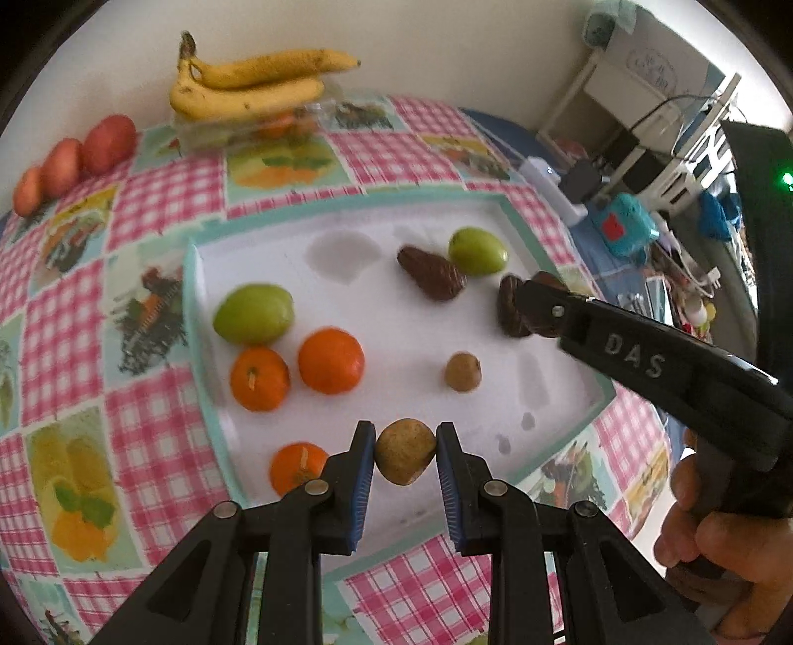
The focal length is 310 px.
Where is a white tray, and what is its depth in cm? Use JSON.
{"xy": [535, 397], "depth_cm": 23.0}
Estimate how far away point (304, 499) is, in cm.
7.4
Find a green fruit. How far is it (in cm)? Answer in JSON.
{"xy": [254, 314], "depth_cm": 15.6}
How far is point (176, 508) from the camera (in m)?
0.13
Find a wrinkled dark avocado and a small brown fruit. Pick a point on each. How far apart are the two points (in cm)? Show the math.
Wrinkled dark avocado: at (436, 276), depth ≈ 21.1 cm
Small brown fruit: at (464, 370), depth ≈ 19.4 cm
Gap across the image ≈ 6.7 cm
Depth gap = 21.1 − 19.4 = 1.7 cm
Distance = √(gap across the image² + depth gap²) = √(6.7² + 1.7²) = 6.9 cm
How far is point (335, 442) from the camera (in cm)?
17.5
